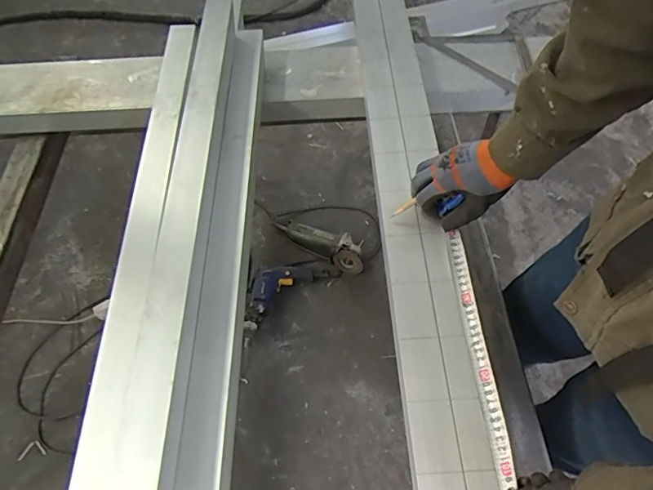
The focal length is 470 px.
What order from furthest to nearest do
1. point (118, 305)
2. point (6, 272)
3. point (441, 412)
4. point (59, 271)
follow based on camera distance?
point (59, 271)
point (6, 272)
point (118, 305)
point (441, 412)

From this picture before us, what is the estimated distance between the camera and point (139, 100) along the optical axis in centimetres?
86.2

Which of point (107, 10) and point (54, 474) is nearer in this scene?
point (54, 474)

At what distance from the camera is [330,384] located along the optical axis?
3.984 feet

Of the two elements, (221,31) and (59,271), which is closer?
(221,31)

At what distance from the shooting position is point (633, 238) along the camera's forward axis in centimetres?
40.6

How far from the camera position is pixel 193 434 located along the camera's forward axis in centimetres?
53.0

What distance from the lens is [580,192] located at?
1466 mm

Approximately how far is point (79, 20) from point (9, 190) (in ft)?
4.725

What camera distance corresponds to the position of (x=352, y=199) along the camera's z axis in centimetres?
150.4

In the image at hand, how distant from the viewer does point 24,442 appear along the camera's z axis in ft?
3.848

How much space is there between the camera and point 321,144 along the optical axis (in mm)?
1617

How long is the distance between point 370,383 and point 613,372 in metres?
0.808

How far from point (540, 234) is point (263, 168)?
0.894 m

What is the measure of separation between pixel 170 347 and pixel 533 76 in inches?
19.41

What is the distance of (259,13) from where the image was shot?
6.742ft

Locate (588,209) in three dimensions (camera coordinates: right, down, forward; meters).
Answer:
(0.808, -0.110, 1.445)

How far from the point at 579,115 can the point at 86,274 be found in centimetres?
133.6

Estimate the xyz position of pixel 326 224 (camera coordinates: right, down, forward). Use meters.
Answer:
(-0.001, -0.064, 1.432)

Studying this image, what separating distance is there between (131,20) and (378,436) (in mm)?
1934

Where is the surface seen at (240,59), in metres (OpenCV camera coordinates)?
(-0.154, -0.333, 0.838)

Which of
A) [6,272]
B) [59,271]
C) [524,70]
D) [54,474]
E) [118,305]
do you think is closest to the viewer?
[118,305]
